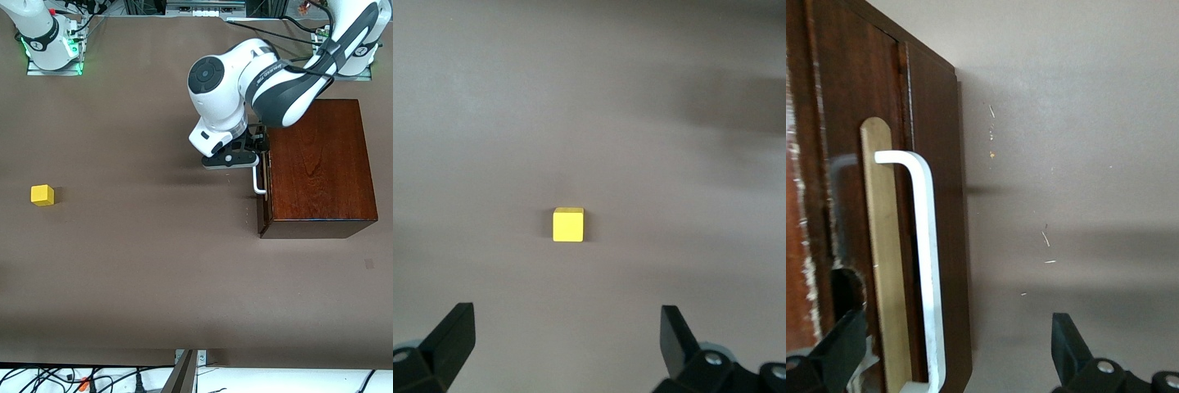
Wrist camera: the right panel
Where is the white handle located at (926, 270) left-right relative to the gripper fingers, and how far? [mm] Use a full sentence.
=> The lateral offset of the white handle located at (926, 270) from the gripper fingertips is 21 mm to the left.
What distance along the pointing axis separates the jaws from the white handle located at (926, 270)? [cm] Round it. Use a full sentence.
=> The remaining forward travel before the fingers are even with the white handle located at (926, 270) is 3 cm.
